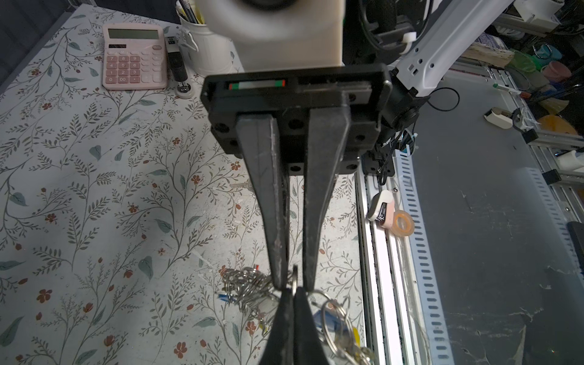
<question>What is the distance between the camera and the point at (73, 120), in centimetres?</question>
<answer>I'd say 39.1 centimetres.</answer>
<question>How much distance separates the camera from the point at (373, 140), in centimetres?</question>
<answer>It's 13.0 centimetres away.</answer>
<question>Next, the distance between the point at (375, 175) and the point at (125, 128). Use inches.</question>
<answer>20.4 inches or so.</answer>
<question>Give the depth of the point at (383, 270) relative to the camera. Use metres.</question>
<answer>Maybe 0.370 metres.</answer>
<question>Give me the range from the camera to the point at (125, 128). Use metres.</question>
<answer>Maybe 0.402 metres.</answer>
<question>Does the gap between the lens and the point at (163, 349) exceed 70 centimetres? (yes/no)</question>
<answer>no</answer>
